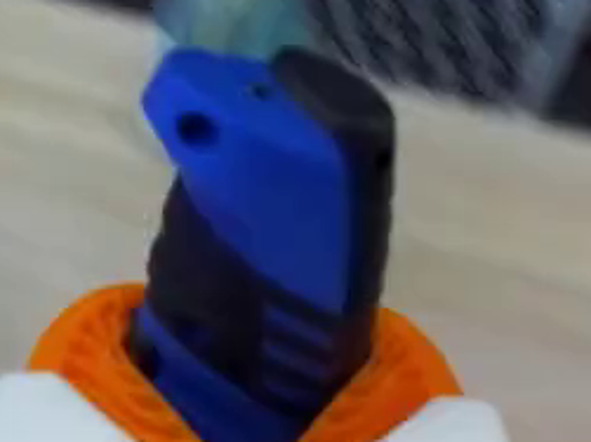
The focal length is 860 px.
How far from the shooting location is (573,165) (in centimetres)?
64.5

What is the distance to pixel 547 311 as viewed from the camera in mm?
562

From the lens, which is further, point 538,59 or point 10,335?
point 538,59

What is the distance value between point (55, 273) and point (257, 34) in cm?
19.0

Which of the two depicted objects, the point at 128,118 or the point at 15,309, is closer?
the point at 15,309

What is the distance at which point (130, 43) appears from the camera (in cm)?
64.9

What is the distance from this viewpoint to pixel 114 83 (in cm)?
62.1

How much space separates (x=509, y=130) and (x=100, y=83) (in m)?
0.304

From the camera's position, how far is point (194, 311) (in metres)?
0.165

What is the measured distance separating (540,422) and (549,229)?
0.148 metres

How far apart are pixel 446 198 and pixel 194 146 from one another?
0.467 meters

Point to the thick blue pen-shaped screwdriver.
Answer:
(255, 240)

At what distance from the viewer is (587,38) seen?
2112 mm

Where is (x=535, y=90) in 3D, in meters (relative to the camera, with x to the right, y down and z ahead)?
(0.424, -0.232, 1.583)

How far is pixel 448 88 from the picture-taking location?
1.660 meters

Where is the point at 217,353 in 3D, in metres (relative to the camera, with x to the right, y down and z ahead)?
(-0.015, 0.026, 0.166)

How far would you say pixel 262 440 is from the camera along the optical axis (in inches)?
6.58

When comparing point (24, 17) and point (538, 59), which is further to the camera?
point (538, 59)
